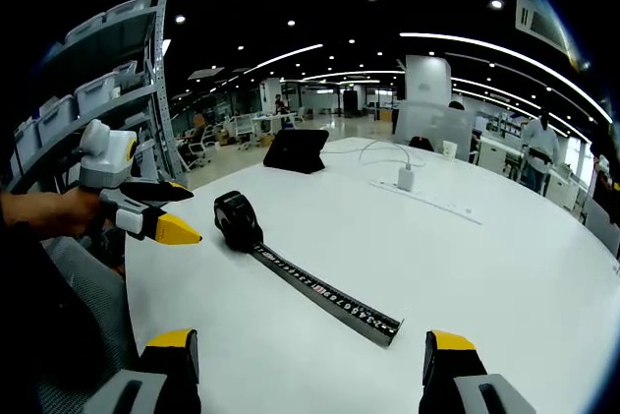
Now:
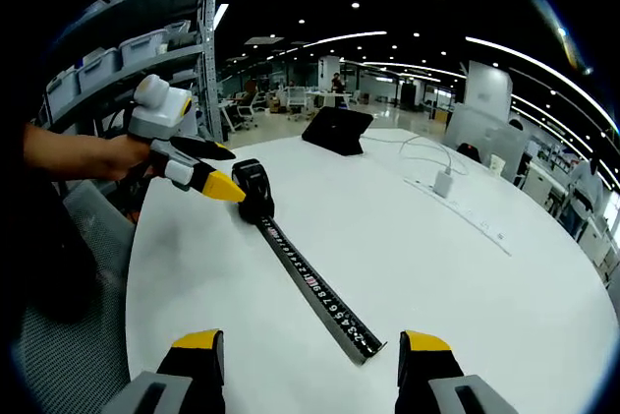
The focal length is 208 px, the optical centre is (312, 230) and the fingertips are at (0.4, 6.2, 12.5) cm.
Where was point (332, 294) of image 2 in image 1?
[342, 295]
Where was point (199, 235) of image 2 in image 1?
[195, 274]
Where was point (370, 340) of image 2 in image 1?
[389, 323]
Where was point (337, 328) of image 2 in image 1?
[356, 321]
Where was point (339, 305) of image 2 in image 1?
[351, 302]
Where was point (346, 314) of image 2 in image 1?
[360, 308]
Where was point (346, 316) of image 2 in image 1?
[361, 309]
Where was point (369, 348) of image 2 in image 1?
[390, 329]
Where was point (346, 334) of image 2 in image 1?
[367, 324]
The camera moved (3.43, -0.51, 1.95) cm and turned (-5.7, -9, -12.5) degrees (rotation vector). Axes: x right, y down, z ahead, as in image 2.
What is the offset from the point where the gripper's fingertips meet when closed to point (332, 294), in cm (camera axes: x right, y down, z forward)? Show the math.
Same point in image 1: (342, 295)
Lens distortion: small
Corrected for the turn = (342, 295) rotated by (5.7, 9, 12.5) degrees = (362, 283)
Shift in x = 362 - 332 = 30 px
Pixels from centre = 362 - 312 = 50 px
Depth = (focal length · move right - pixels from centre · move ahead) / shift = (208 · 3.43 - 50 · 1.95) / 30 = (713.44 - 97.5) / 30 = 615.94 / 30 = 20.5 cm
Right of the camera ≈ 2.1 cm
Down from the camera ≈ 6.6 cm
From the fingertips = (right, down, depth) - fingertips = (2.1, 6.6, 20.5) - (0.4, 6.2, 12.5) = (1.7, 0.4, 8.0) cm
Is that point where the fingertips would close? no
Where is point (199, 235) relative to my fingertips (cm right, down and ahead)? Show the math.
Same point in image 1: (195, 274)
Lens distortion: too large to triangulate
Depth by eye ≈ 29.2 cm
Right of the camera ≈ -17.5 cm
Down from the camera ≈ 0.8 cm
From the fingertips = (right, down, depth) - fingertips = (-17.5, 0.8, 29.2) - (0.4, 6.2, 12.5) = (-17.9, -5.4, 16.7) cm
Is that point where the fingertips would close? no
